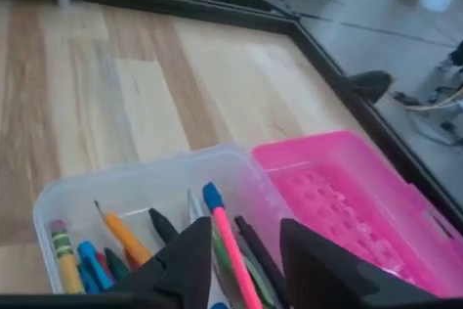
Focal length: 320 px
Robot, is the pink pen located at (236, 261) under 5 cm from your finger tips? nope
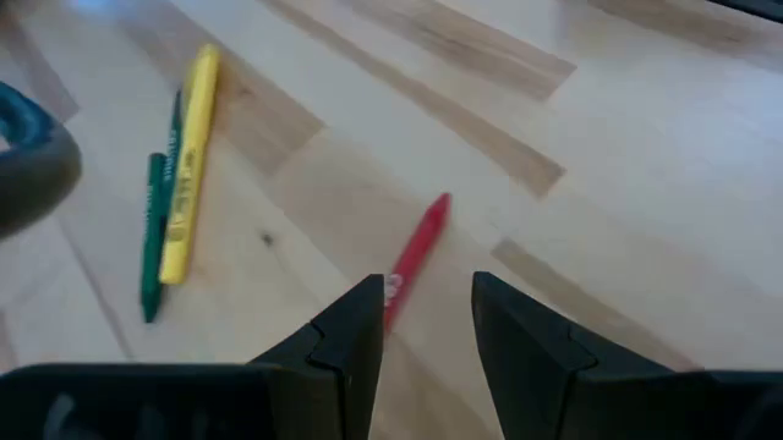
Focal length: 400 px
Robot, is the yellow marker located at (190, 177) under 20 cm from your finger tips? yep
